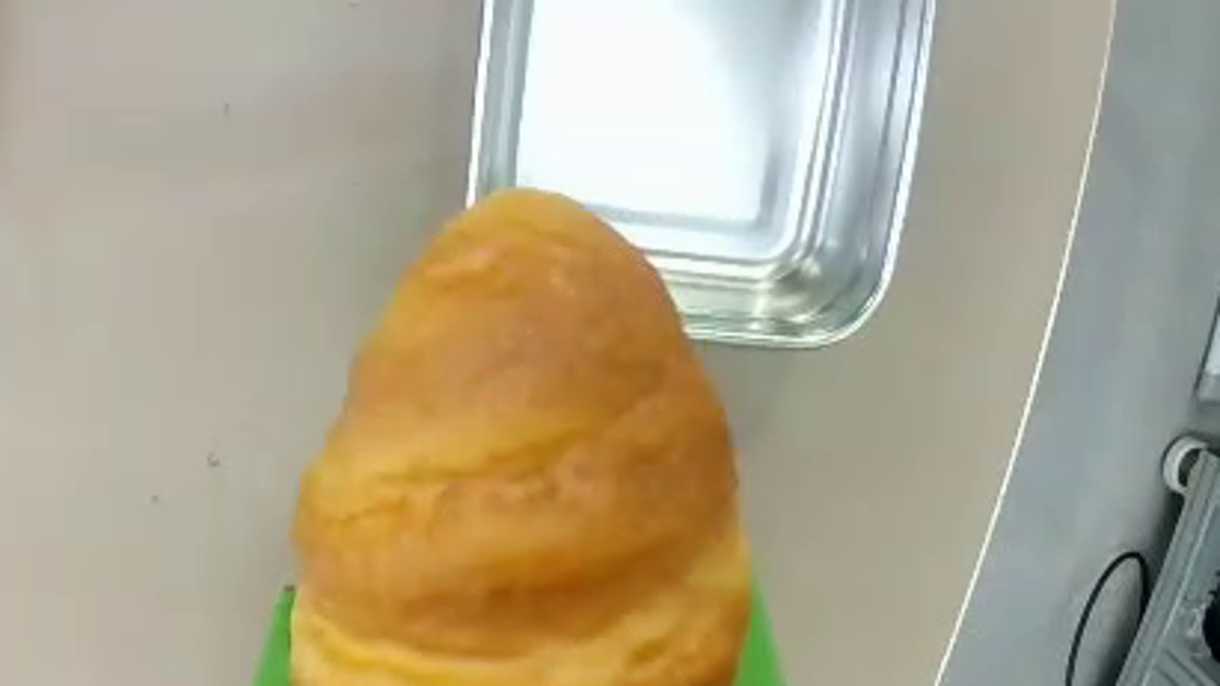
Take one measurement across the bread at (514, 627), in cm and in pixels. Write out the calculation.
Real size ≈ 4.7 cm
Opposite edges: (295, 622), (743, 634)
Size in pixels = sqrt((743 - 295)^2 + (634 - 622)^2) = 448 px
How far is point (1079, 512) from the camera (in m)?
1.368
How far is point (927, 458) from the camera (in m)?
0.380
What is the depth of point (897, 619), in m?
0.403
